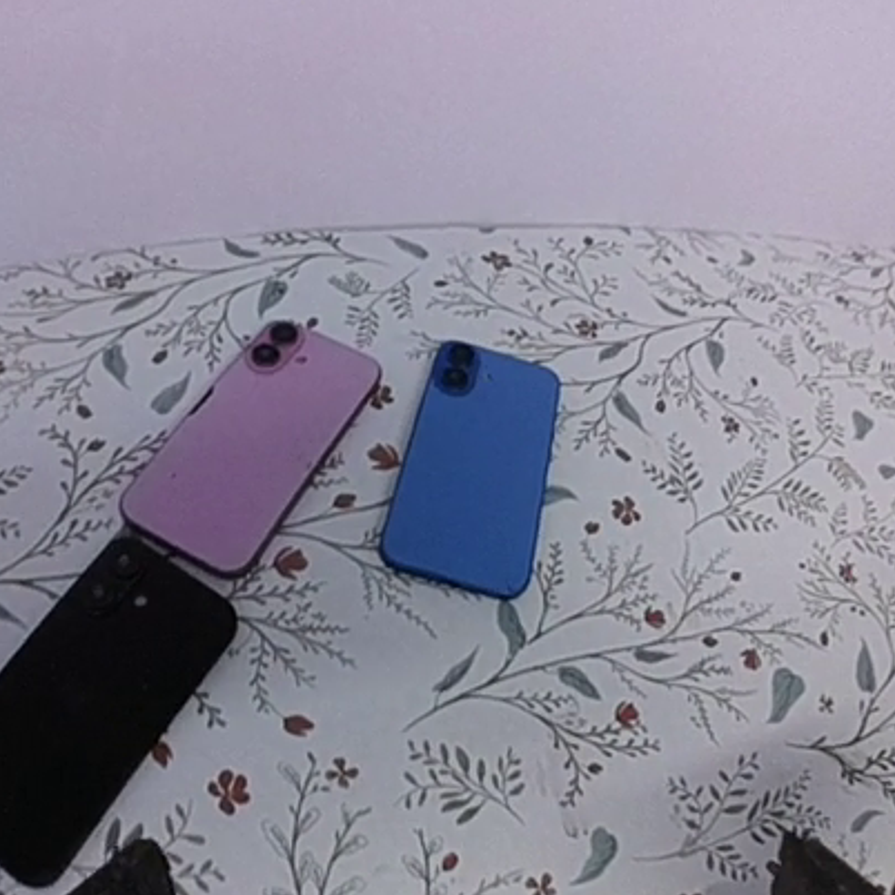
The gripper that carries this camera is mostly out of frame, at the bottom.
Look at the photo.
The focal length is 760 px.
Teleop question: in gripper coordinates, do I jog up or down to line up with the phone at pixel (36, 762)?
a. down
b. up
a
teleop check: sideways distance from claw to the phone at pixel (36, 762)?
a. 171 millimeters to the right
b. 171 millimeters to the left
b
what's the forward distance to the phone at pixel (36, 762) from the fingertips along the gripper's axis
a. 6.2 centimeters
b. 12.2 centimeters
b
